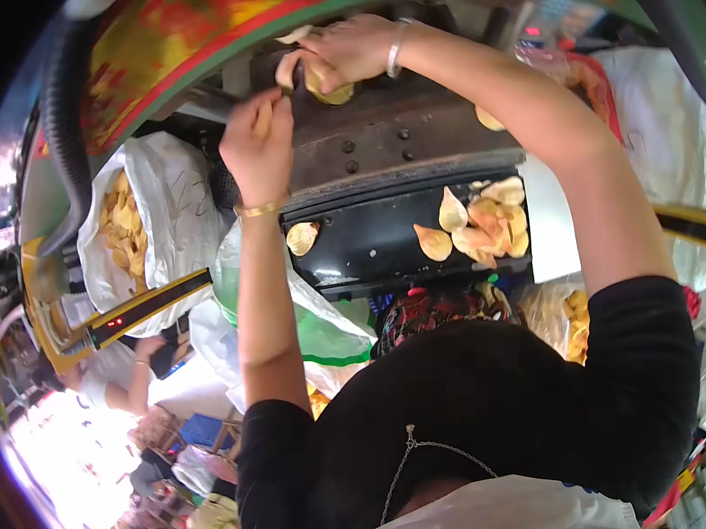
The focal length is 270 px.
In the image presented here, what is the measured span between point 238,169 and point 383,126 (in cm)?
22.0

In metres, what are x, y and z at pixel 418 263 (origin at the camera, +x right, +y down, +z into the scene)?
(0.129, -0.003, 0.532)

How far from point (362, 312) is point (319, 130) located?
1.721 feet

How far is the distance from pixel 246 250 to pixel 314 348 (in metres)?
0.463

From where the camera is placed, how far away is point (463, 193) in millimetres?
478

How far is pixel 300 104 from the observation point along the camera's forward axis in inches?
11.67

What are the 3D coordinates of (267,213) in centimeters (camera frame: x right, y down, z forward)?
(-8.9, -5.2, 27.0)

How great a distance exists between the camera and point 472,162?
0.389 metres

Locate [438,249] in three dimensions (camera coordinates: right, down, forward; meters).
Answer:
(0.163, -0.029, 0.504)

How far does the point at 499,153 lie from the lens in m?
0.367

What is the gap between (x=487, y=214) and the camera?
44.2 centimetres

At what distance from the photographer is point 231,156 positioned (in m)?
0.226

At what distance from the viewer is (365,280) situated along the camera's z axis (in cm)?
57.1

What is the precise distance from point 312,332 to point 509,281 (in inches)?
26.45

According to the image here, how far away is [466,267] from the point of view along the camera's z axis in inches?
20.09

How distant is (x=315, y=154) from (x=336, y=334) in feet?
1.672

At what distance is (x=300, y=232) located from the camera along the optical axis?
56.7 centimetres
